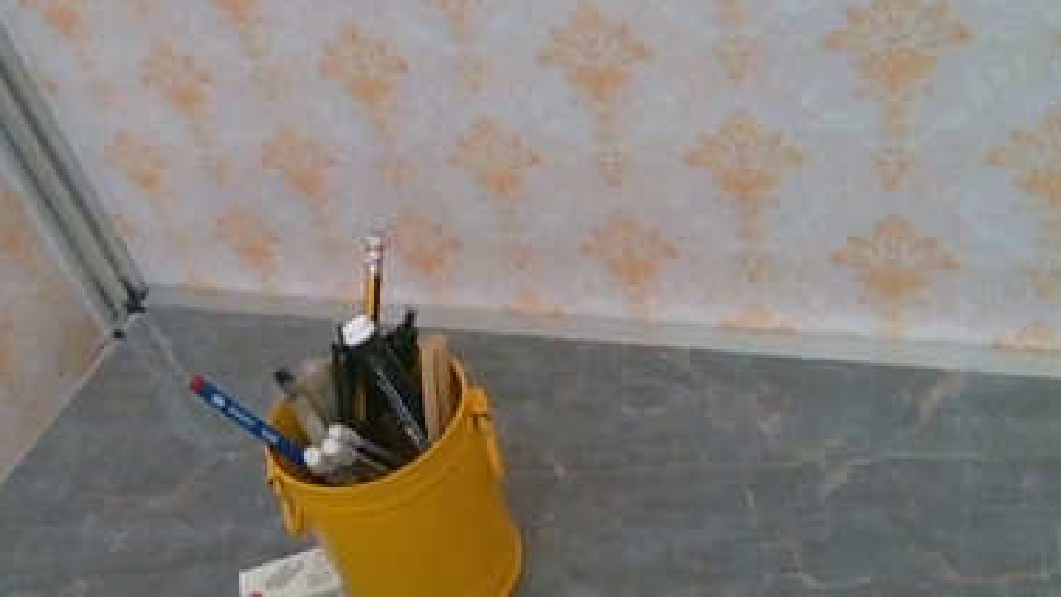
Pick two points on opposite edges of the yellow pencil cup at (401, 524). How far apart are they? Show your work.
Real size ≈ 8.7 cm
Edge pixels: (331, 557), (502, 478)
Size in pixels = √((502 - 331)² + (557 - 478)²) = 188 px
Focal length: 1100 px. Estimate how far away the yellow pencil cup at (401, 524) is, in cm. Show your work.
Depth = focal length · real size / size in pixels = 1100 · 8.7 / 188 = 50.9 cm
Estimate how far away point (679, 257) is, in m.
0.633
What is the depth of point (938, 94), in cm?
50.1
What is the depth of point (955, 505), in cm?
50.1
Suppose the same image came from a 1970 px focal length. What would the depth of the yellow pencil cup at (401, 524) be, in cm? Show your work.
Depth = focal length · real size / size in pixels = 1970 · 8.7 / 188 = 91.2 cm
